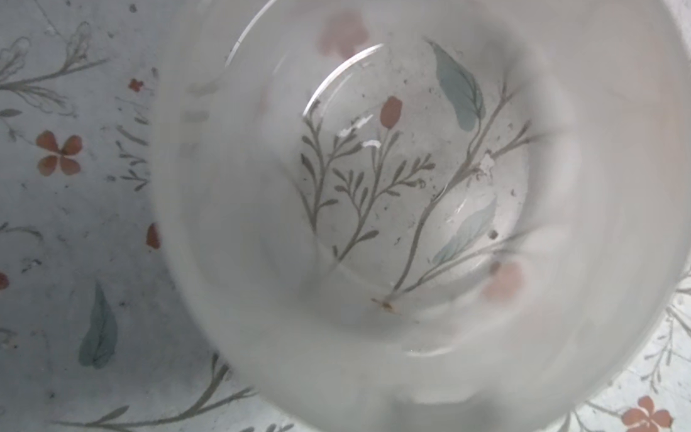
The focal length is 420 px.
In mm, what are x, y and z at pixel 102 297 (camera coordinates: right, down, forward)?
(-74, 24, 158)

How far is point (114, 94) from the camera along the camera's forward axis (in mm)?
150

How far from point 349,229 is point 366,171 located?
0.02 meters

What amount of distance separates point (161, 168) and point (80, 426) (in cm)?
8.4

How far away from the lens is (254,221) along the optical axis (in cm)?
14.7

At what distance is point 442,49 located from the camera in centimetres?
13.5

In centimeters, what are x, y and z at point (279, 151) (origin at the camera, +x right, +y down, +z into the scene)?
(-2.0, -2.0, 14.5)

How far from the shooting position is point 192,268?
0.494 ft

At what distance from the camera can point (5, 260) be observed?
6.29 inches

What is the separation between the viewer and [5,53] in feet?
0.50

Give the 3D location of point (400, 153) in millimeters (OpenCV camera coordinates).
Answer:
(19, -20, 141)

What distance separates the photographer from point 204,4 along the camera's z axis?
0.14 metres

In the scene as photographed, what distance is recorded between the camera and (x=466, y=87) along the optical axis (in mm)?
136

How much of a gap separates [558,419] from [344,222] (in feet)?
0.33

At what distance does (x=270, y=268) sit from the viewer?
0.485 ft

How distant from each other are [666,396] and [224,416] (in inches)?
6.21

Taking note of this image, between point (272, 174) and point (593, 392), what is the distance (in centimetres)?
13.3

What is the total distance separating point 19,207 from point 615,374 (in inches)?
8.01

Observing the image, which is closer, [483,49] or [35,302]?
[483,49]

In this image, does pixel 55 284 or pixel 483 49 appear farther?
pixel 55 284
